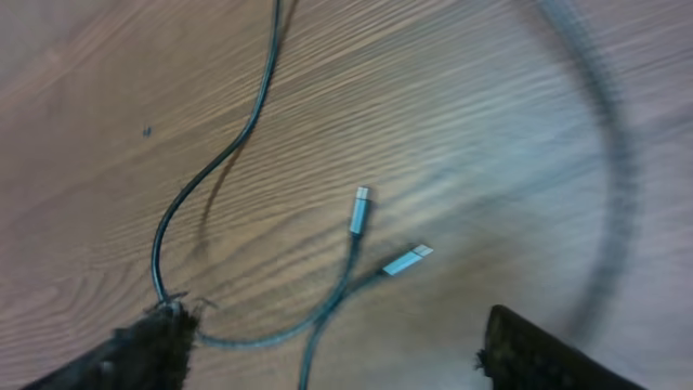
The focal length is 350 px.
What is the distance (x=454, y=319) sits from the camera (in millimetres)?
194

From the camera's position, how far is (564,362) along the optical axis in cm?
6.4

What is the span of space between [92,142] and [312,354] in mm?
283

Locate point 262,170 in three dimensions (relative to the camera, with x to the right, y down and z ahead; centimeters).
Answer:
(-5.8, -1.6, 25.2)

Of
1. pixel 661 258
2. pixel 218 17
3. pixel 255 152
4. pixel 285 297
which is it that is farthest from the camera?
pixel 218 17

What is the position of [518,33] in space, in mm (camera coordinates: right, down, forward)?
(99, -90, 197)

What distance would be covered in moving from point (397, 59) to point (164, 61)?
208mm

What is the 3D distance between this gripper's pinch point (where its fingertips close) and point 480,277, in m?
0.12

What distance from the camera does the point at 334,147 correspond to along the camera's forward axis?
0.23m

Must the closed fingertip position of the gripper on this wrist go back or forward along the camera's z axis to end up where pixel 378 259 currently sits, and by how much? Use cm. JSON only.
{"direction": "forward", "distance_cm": 11.8}

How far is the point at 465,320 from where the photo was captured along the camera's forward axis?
0.629 feet

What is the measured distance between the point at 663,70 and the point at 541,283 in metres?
0.12

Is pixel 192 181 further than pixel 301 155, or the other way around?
pixel 192 181

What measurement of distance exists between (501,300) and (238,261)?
0.17 meters

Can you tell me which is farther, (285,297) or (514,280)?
(285,297)

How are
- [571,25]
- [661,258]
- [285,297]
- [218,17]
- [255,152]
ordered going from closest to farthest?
[661,258], [571,25], [285,297], [255,152], [218,17]

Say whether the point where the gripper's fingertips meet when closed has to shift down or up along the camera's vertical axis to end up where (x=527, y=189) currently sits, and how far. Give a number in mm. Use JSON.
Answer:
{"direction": "up", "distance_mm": 37}

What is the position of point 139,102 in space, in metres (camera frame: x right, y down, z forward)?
(-0.181, -0.080, 0.308)

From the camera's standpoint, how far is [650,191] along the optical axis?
16.7cm

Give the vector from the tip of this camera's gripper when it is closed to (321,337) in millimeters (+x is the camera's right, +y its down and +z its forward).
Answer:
(-14, 56, 127)

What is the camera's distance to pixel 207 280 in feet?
0.85

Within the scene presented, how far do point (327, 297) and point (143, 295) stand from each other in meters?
0.16

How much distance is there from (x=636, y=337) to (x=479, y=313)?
69 millimetres

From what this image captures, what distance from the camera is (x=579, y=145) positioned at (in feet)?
0.59

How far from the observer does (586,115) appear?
180 millimetres

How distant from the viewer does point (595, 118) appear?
0.18 m

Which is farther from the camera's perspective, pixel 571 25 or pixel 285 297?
pixel 285 297
